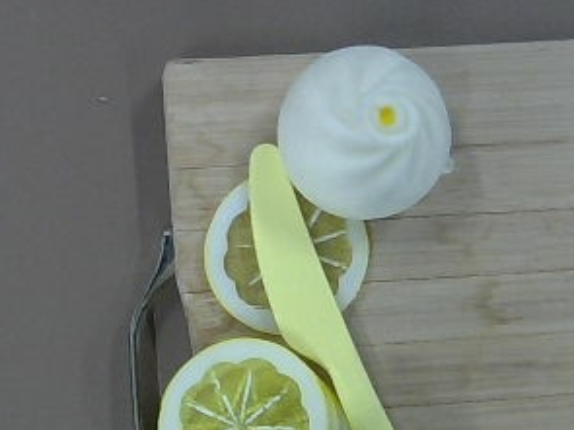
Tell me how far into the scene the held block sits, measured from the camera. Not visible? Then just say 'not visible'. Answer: not visible
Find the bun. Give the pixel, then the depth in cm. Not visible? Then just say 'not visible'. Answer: <362, 129>, 29.5 cm
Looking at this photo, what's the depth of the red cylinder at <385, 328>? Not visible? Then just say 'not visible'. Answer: not visible
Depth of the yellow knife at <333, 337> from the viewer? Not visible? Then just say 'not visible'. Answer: 31.7 cm
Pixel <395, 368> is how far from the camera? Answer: 32.9 cm
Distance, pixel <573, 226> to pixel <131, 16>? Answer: 18.2 cm
